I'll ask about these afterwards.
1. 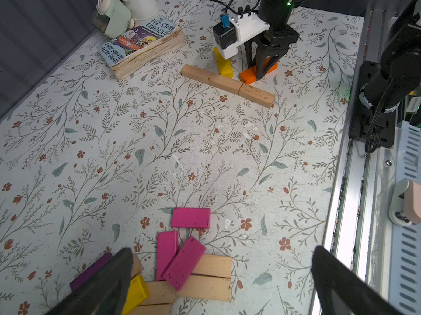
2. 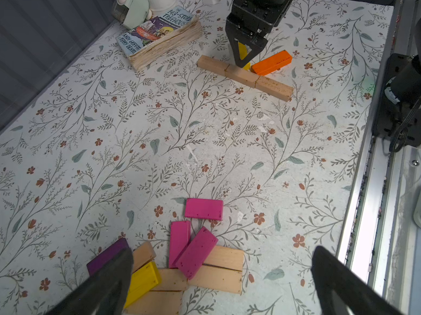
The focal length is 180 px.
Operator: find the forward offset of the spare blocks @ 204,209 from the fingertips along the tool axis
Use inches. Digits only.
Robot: 6.2
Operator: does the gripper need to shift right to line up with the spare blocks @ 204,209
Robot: No.
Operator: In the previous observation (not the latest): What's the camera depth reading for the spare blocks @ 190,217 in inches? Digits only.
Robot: 11.4
